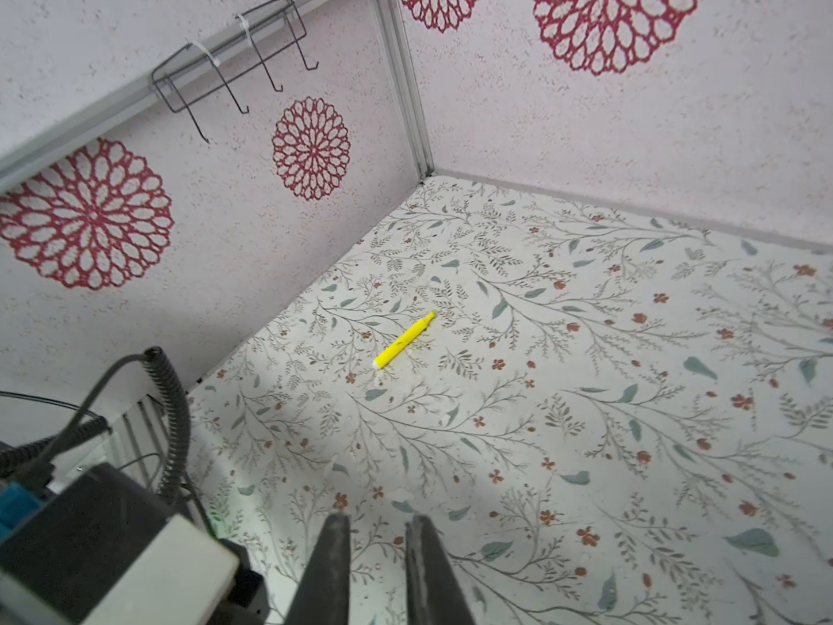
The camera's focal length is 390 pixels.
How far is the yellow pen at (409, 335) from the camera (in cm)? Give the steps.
True size ≈ 11.8 cm
Opposite edges: (375, 366), (435, 312)
Apparent size = sqrt((435 - 375)^2 + (366 - 312)^2) = 81 px
Distance from the camera = focal length * true size / apparent size = 390 * 11.8 / 81 = 56.8 cm
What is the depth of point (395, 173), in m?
0.89
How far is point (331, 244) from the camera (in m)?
0.84
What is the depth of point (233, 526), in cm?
47.2
